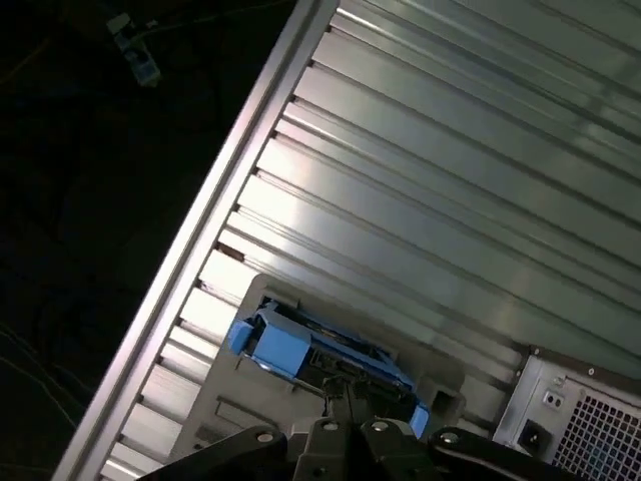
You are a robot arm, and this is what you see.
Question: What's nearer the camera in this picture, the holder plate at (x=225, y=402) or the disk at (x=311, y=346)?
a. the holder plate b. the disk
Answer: b. the disk

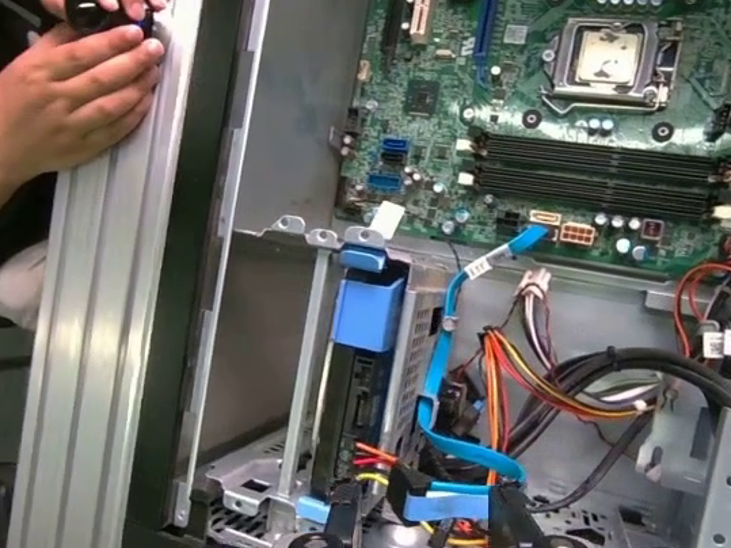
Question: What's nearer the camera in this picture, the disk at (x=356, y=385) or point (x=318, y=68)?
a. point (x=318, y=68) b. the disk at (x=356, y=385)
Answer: b. the disk at (x=356, y=385)

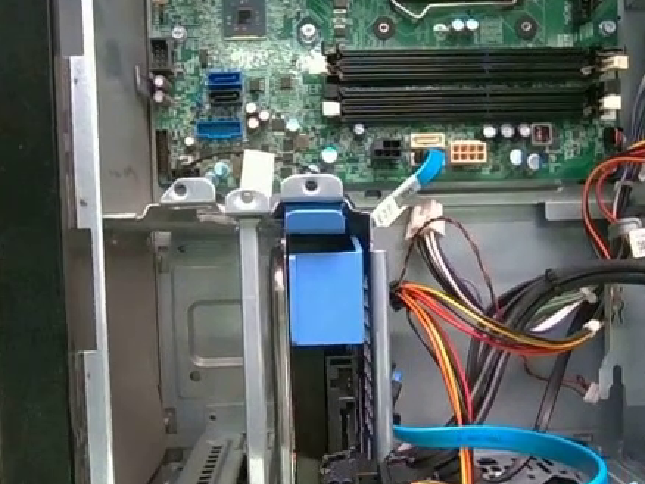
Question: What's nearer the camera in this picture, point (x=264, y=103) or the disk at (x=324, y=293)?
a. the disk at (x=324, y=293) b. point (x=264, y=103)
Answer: a. the disk at (x=324, y=293)

